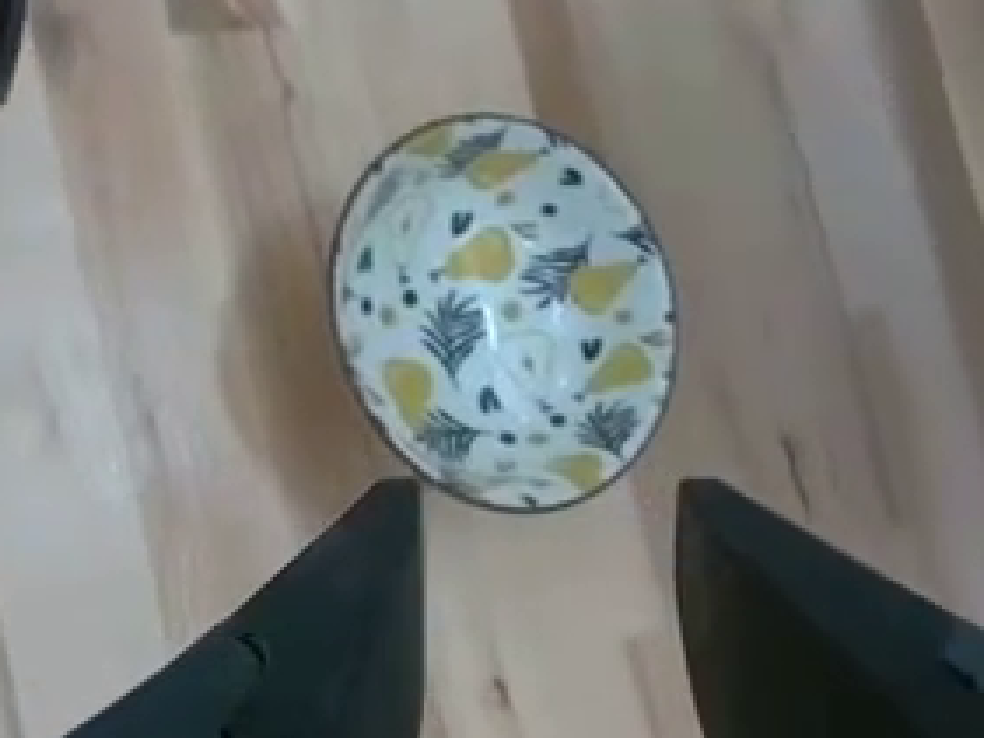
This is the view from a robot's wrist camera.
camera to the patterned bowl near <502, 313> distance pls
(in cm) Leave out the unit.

38.9

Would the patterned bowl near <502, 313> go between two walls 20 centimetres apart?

Yes

